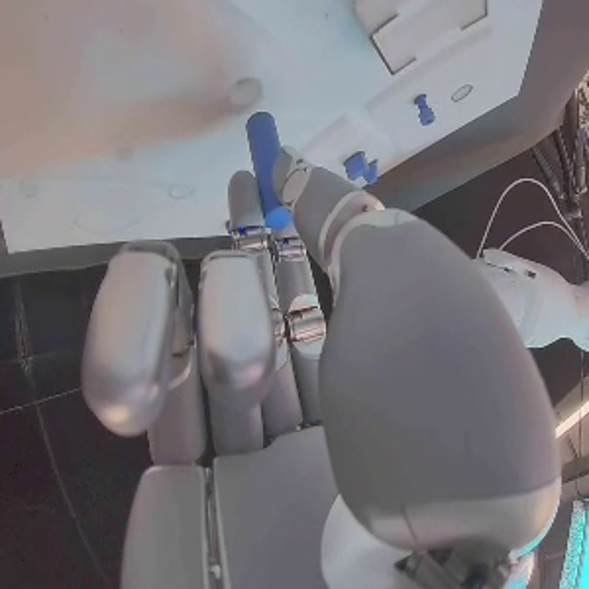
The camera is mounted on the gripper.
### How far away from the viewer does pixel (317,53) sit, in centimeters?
12.4cm, roughly.

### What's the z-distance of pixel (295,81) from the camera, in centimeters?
Approximately 14.0cm.

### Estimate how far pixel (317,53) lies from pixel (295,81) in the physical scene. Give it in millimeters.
That's roughly 20mm.

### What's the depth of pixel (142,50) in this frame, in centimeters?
8.9cm, roughly.

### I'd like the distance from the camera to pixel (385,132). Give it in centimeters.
It's 22.2cm away.

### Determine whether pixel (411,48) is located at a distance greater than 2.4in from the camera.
yes

